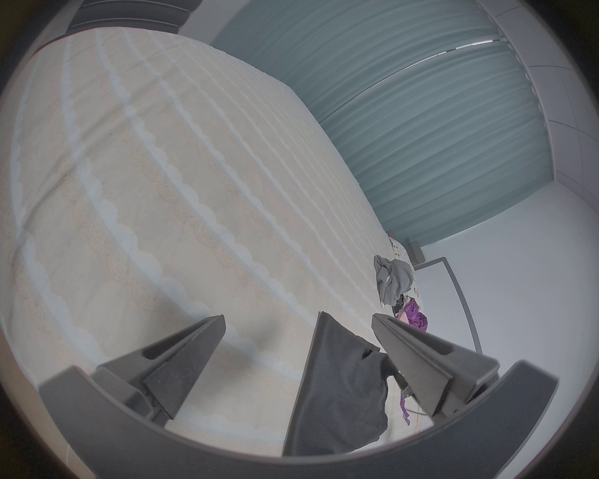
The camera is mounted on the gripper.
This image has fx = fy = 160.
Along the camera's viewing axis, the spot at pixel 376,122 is 1111 mm out.
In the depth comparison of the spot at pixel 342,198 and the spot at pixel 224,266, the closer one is the spot at pixel 224,266.
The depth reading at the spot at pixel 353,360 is 239 mm.
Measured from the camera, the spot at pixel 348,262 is 392 mm away.
